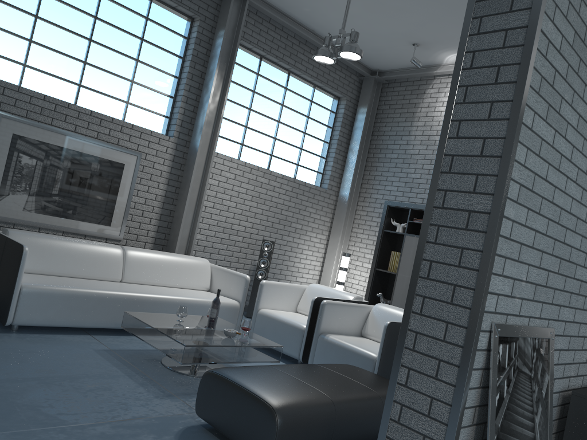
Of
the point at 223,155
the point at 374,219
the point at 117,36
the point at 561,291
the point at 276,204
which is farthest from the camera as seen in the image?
the point at 374,219

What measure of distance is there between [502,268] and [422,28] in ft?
16.7

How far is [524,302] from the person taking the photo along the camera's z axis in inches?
83.5

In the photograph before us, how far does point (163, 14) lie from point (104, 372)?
4.30 meters

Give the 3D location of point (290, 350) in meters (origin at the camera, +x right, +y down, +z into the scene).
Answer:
(-0.03, 1.20, 4.69)

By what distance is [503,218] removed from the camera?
1.89m

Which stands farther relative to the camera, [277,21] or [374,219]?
[374,219]

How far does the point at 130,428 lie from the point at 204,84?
4.40 meters

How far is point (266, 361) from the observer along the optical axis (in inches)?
151

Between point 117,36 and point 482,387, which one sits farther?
point 117,36

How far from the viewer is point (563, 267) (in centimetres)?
239

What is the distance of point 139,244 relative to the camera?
5.89 metres

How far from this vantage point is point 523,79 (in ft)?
6.15

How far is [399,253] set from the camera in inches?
267

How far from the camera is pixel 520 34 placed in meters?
1.92

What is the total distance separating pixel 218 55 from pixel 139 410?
433 cm

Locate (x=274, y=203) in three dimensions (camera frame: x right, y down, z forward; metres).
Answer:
(-0.27, -0.24, 7.25)

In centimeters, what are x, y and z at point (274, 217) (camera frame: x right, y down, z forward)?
(-27, -4, 728)

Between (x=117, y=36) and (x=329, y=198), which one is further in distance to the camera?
(x=329, y=198)

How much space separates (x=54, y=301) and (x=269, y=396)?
7.42ft

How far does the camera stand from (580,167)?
2.39 meters

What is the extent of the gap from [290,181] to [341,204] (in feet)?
3.29

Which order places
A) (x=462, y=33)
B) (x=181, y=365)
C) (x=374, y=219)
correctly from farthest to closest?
(x=374, y=219) > (x=181, y=365) > (x=462, y=33)
